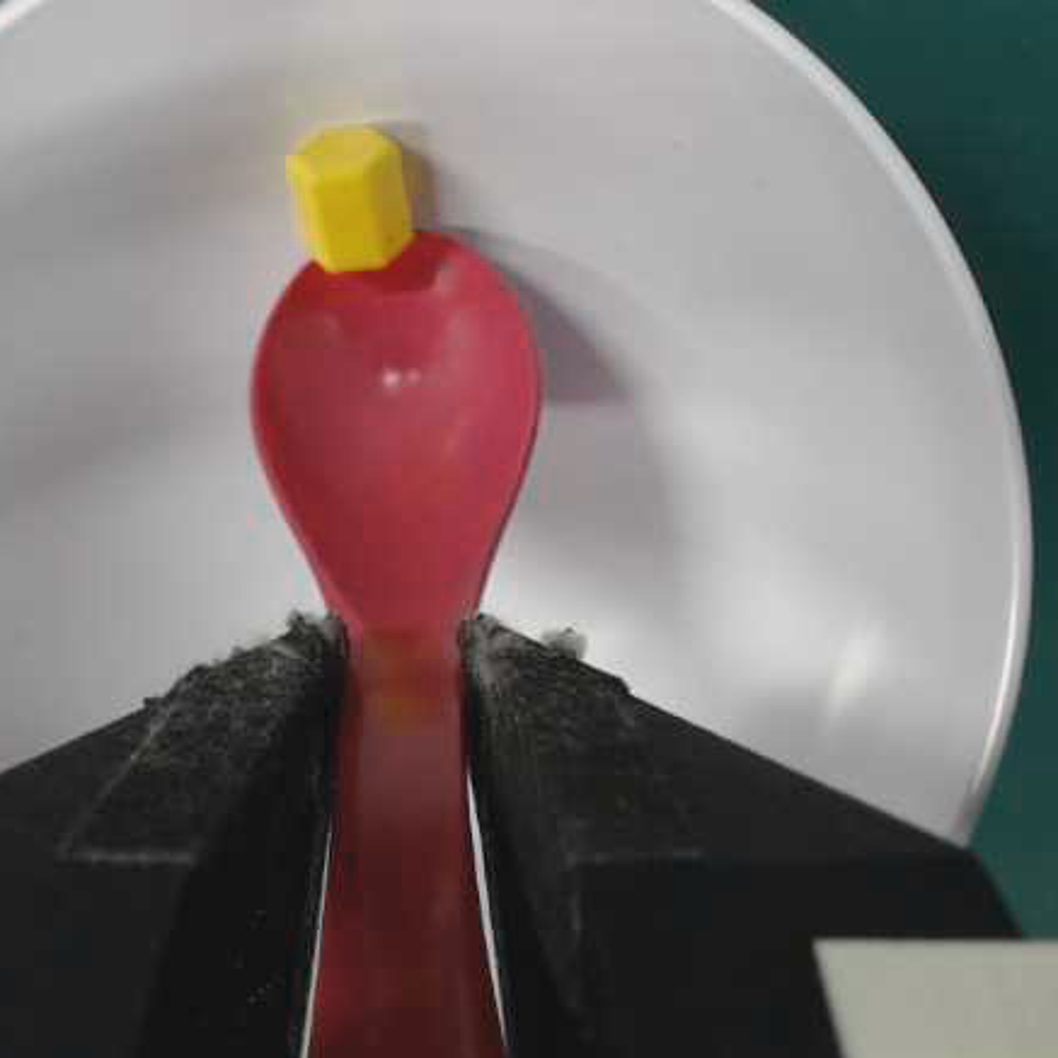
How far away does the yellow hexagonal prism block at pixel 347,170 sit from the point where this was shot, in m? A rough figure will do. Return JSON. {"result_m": 0.19}
